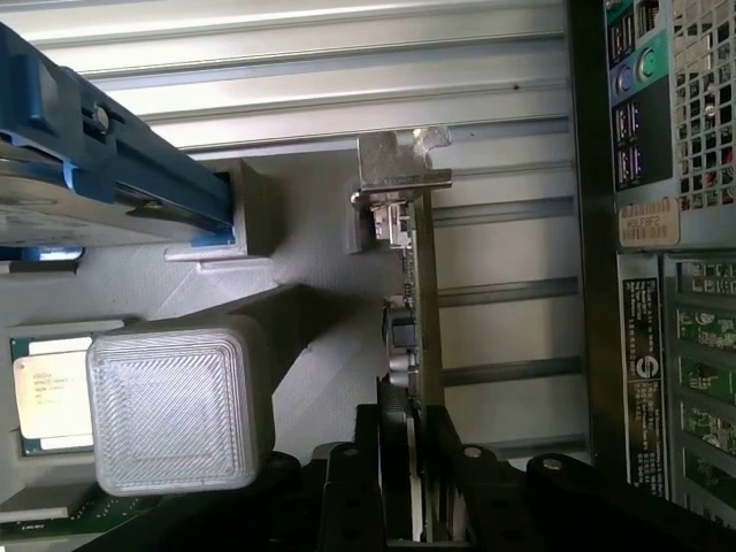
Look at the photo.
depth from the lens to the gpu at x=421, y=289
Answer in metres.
0.140 m

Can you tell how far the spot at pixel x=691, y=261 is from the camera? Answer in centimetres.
18.4 cm

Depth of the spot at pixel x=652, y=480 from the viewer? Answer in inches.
8.1 in

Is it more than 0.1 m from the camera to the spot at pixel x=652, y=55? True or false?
true

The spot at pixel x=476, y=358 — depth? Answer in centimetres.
22.3 cm

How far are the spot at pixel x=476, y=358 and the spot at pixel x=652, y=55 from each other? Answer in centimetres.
14.5 cm

